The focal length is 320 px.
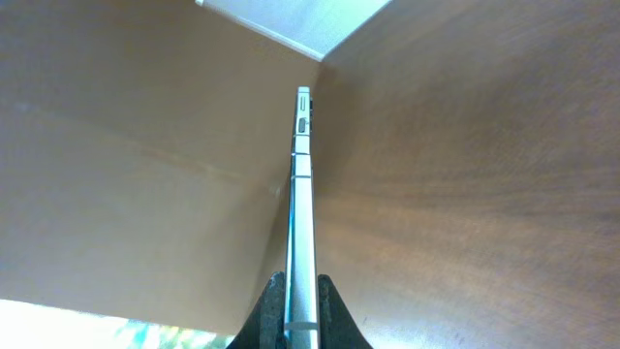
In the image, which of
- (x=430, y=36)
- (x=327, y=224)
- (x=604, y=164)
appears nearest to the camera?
(x=604, y=164)

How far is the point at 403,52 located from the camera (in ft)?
1.74

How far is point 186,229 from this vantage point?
0.79 m

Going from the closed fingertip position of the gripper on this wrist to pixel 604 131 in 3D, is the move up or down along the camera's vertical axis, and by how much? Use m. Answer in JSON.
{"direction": "up", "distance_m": 0.067}

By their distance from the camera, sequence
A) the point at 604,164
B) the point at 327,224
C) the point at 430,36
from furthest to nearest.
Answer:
the point at 327,224 > the point at 430,36 > the point at 604,164

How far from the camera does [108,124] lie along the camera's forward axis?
74.1 centimetres

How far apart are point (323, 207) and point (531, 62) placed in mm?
407

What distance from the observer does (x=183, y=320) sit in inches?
30.67

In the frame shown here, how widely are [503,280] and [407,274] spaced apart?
0.12 m

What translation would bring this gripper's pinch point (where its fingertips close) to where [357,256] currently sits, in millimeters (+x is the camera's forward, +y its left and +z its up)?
(371, -75, -88)

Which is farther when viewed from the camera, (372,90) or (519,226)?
(372,90)

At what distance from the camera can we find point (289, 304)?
75mm

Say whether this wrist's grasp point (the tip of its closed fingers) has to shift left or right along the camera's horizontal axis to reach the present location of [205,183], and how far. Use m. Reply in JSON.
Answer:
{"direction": "left", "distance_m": 0.261}

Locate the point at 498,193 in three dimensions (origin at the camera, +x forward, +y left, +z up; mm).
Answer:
(295, -180, -19)

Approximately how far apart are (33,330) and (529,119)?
1.04m

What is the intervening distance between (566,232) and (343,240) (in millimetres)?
319

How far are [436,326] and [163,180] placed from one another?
68.4 cm

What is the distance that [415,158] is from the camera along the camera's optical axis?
42.1 cm

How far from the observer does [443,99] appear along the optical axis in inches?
15.96

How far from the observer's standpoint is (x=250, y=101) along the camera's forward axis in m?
0.86

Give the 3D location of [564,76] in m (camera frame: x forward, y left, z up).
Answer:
(0.274, -0.226, 0.086)

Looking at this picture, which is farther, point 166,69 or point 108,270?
point 166,69

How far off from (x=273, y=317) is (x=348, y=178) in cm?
50.7

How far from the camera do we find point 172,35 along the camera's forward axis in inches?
31.42

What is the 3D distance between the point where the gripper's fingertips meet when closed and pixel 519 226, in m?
0.25

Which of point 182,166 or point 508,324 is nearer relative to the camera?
point 508,324

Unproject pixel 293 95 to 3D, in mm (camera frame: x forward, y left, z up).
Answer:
(906, 41, 225)
